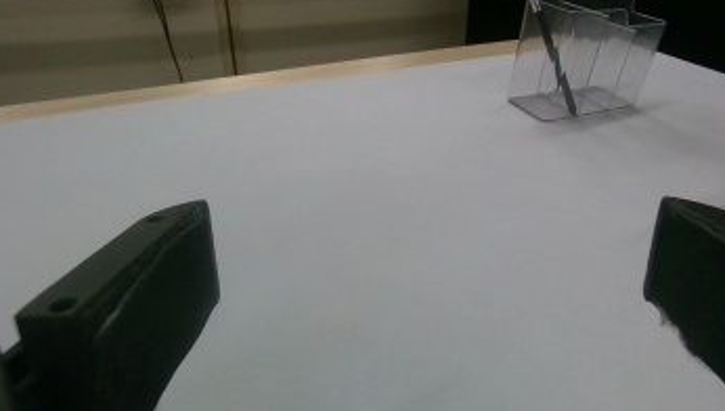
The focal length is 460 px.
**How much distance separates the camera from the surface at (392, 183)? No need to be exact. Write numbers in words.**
Three hundred twenty-five millimetres

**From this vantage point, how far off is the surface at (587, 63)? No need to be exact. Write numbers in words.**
Three hundred eighty-nine millimetres

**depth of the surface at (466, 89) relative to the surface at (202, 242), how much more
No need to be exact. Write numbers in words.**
Three hundred eighty-eight millimetres

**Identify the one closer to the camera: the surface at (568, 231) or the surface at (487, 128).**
The surface at (568, 231)

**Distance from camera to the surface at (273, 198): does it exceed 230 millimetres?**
Yes

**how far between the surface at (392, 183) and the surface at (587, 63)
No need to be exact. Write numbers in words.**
Two hundred twenty millimetres

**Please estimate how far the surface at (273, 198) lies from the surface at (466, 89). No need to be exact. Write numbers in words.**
Two hundred sixty-four millimetres

